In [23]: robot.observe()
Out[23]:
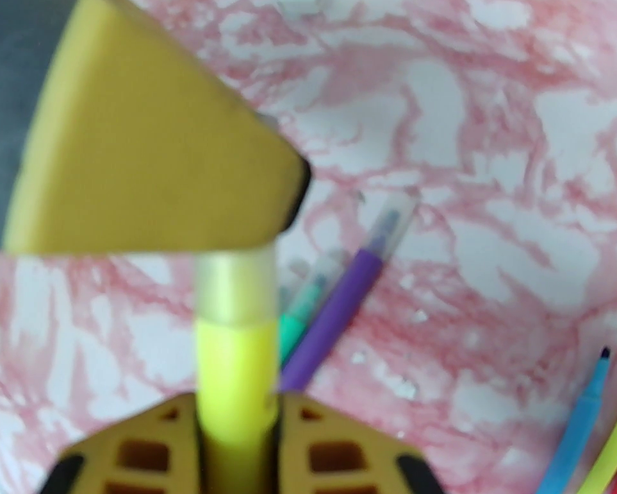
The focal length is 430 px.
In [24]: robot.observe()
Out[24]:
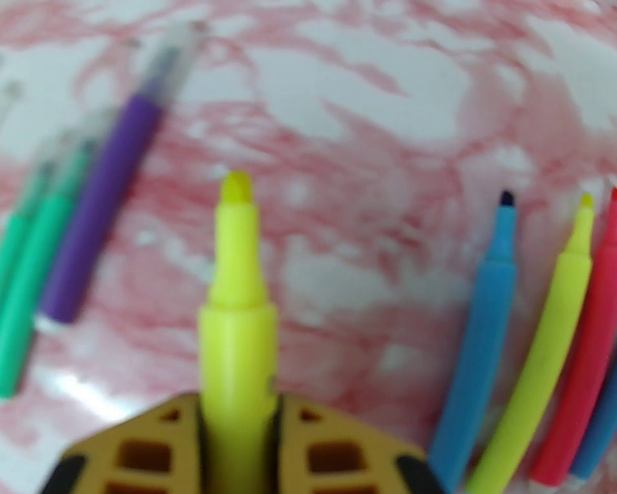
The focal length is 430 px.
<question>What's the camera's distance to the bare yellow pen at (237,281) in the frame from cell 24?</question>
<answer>3.0 inches</answer>
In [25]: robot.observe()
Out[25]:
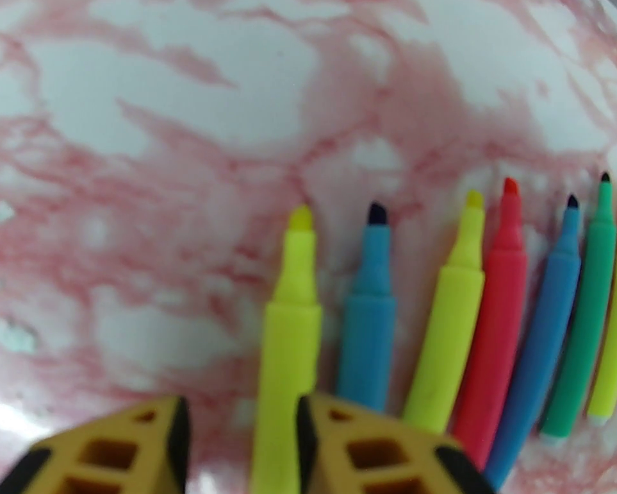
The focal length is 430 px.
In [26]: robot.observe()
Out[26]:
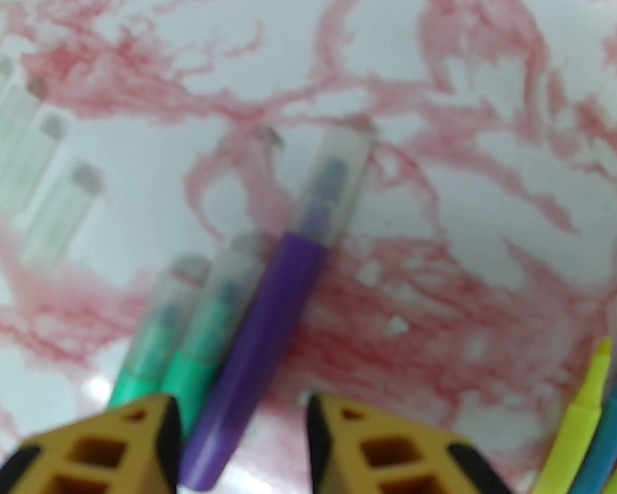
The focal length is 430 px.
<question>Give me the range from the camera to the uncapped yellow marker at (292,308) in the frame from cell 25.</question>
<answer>4.3 inches</answer>
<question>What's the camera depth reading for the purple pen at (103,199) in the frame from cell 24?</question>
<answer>5.5 inches</answer>
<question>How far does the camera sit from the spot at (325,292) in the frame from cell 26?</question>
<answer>5.4 inches</answer>
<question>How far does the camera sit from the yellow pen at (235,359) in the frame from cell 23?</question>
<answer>3.0 inches</answer>
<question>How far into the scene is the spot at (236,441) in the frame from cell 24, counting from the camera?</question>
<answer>2.9 inches</answer>
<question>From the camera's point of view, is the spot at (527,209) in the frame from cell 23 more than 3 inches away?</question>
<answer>Yes</answer>
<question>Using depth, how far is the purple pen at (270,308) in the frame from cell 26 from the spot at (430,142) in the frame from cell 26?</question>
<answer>3.0 inches</answer>
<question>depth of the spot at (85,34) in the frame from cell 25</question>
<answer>4.0 inches</answer>
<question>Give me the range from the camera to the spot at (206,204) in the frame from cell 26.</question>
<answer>5.5 inches</answer>
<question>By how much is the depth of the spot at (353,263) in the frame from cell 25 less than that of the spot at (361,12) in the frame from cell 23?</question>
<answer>6.0 inches</answer>
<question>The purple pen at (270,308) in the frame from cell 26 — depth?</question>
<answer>5.0 inches</answer>
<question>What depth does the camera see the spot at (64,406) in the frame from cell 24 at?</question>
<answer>5.7 inches</answer>
